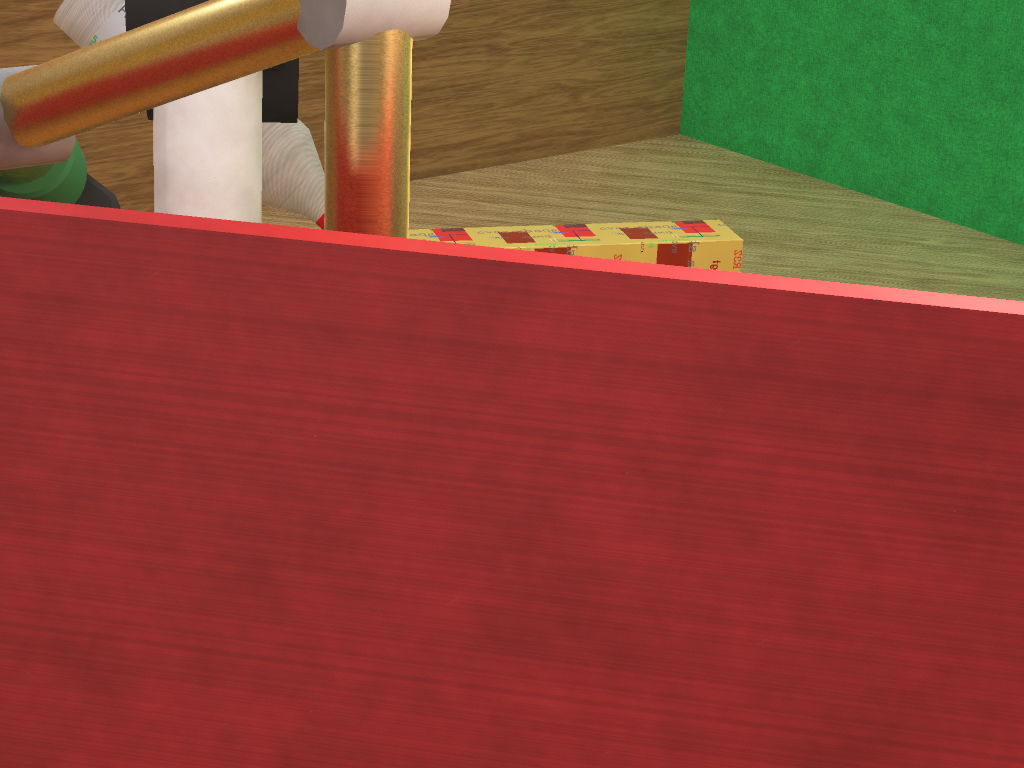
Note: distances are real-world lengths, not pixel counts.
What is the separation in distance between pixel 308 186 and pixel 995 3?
358.2 cm

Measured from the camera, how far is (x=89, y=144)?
4.860 meters

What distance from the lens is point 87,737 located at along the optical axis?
1.162 meters

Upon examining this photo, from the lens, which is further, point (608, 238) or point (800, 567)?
point (608, 238)

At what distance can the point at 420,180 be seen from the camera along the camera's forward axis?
551.4 centimetres

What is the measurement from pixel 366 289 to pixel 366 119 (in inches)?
4.26

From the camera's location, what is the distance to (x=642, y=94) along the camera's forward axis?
19.516ft

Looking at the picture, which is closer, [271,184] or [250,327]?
[250,327]

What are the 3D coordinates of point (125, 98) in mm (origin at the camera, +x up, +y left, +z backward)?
(158, 214, -1178)

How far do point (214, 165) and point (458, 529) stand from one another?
0.629m

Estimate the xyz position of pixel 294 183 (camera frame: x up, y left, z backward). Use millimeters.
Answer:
(181, 196, -1916)

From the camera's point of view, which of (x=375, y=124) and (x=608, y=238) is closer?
(x=375, y=124)

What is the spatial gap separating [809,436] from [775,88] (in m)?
4.852

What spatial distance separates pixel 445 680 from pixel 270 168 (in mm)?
885

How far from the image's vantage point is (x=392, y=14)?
107.8 centimetres

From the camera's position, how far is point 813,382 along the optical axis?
1.014 meters

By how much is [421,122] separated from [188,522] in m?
4.428

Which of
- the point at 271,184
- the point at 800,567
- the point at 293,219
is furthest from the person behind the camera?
the point at 293,219

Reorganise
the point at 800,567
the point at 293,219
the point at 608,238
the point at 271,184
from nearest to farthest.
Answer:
the point at 800,567 → the point at 608,238 → the point at 271,184 → the point at 293,219

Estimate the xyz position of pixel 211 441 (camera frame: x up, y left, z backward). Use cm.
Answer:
(-2.9, 15.4, -108.4)

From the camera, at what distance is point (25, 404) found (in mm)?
1097

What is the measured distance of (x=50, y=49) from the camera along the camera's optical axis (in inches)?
185.87

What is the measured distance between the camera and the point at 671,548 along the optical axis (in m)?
1.058
